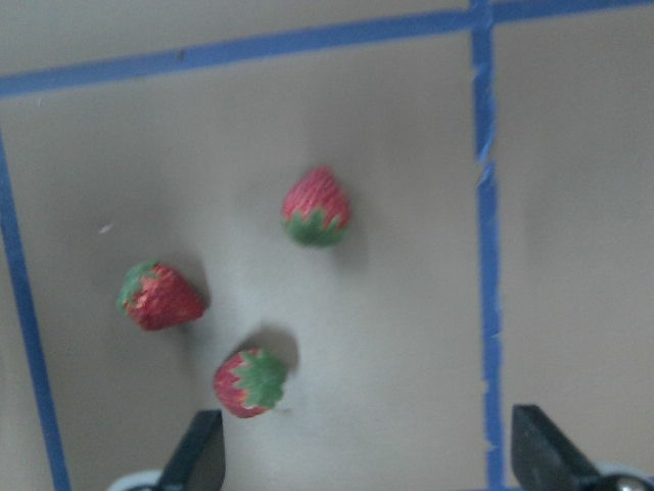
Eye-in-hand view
[request] how much sideways and how much vertical for the gripper to target the strawberry located at (x=157, y=299)
Roughly is fine.
[reply] Left: 9cm; up: 3cm.
[request] how much further does the gripper need to advance to be level with the strawberry located at (x=157, y=299)
Roughly is fine.
[reply] Roughly 6cm.
